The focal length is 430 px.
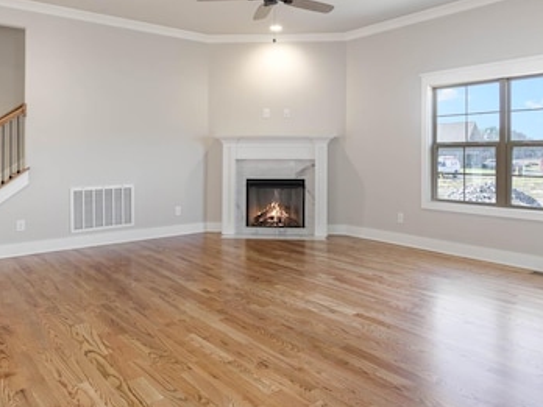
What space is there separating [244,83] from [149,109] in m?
1.45

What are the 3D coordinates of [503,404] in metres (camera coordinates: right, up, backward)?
(1.11, -0.96, -2.11)

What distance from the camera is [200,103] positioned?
6494mm

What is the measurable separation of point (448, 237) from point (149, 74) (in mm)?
4545

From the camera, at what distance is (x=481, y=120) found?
4939 millimetres

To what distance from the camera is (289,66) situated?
6311 millimetres

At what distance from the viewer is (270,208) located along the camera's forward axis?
651cm

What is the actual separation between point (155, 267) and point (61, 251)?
1536 millimetres

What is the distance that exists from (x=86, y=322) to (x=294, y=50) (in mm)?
4705

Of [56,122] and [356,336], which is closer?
[356,336]

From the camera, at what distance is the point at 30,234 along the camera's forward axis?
17.3 feet

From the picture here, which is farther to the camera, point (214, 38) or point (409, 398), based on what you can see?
point (214, 38)

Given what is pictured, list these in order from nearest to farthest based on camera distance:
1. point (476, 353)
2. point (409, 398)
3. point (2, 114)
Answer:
1. point (409, 398)
2. point (476, 353)
3. point (2, 114)

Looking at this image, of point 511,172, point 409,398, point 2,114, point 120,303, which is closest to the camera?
point 409,398

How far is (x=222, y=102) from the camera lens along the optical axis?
256 inches

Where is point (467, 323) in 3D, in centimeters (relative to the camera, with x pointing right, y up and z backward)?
(139, -84, -308)

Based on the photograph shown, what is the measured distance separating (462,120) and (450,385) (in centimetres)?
371

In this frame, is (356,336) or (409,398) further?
(356,336)

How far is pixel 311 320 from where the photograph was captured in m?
3.18

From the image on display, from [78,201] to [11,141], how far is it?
1.22m

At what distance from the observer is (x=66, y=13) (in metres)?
5.24

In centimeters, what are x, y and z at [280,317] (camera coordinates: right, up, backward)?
(7, -83, -325)

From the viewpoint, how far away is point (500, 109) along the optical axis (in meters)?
4.74
